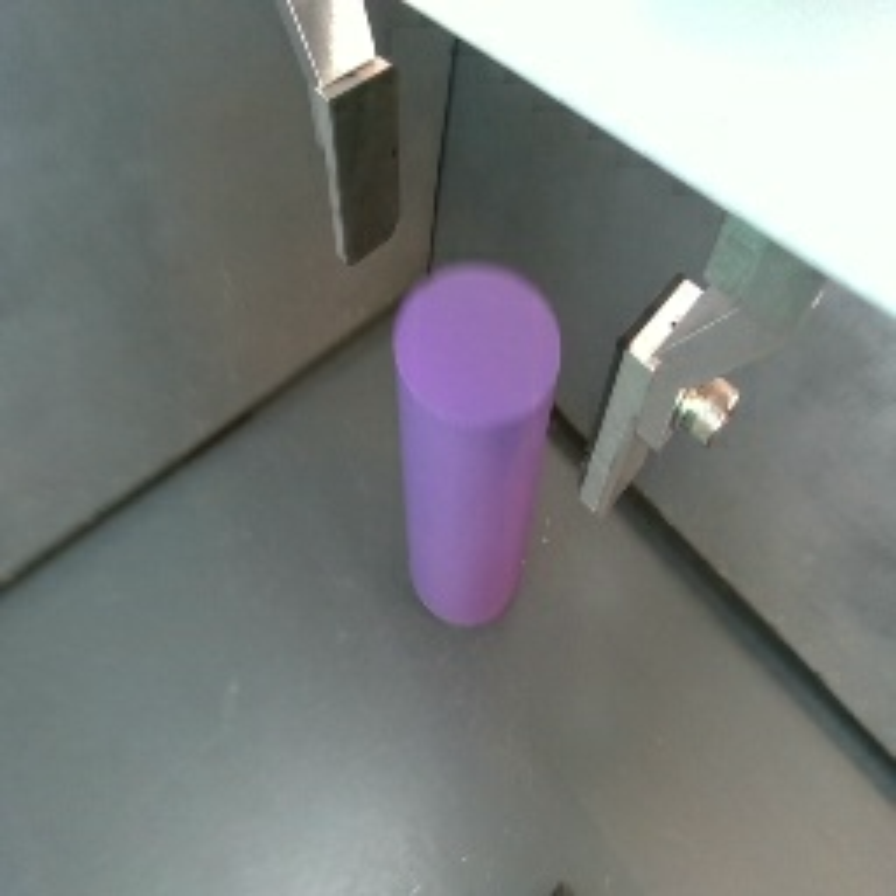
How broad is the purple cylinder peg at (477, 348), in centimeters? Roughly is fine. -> 4 centimeters
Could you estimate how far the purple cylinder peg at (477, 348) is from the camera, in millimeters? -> 164 millimeters
